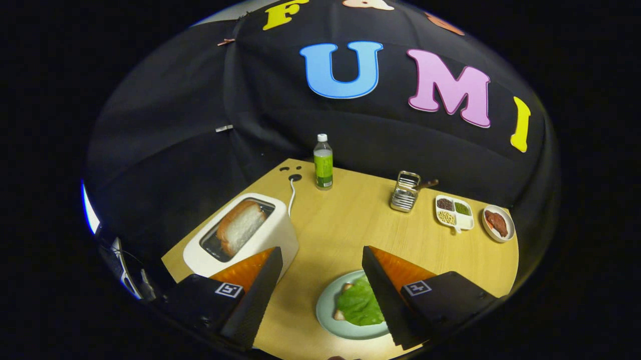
How far away does the white toaster seen at (x=266, y=237) sit from the point where this was shot?
=> Its depth is about 229 millimetres.
By how much does the camera's distance to pixel (x=318, y=74) exceed its distance to pixel (x=415, y=221)?
=> 76 millimetres farther.
Please give distance of pixel (x=418, y=199) from the white toaster seen at (x=266, y=237).
=> ~527 millimetres
From where this photo was taken, how far away is pixel (x=422, y=259)?
=> I'd estimate 322 millimetres.
what depth is pixel (x=184, y=180) at
=> Roughly 599 millimetres.
What's the depth to pixel (x=418, y=199)?
=> Around 530 millimetres.
Tell me how far into the scene pixel (x=241, y=74) sits, measured from the camera.
=> Looks like 598 millimetres.
1000 millimetres — is pixel (x=190, y=136) closer than that to the camera?
=> Yes
